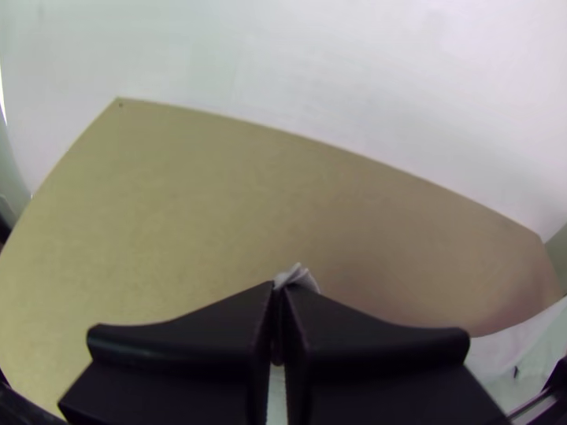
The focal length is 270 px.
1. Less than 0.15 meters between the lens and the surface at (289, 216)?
No
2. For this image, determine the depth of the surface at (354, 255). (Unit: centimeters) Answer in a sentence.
The distance between the lens and the surface at (354, 255) is 32.2 centimeters.
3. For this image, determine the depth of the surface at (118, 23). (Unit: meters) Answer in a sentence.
The surface at (118, 23) is at a depth of 0.292 meters.
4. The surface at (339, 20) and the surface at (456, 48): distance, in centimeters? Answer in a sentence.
A string stretched from the surface at (339, 20) to the surface at (456, 48) would measure 19.9 centimeters.
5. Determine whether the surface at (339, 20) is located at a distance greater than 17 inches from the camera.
No
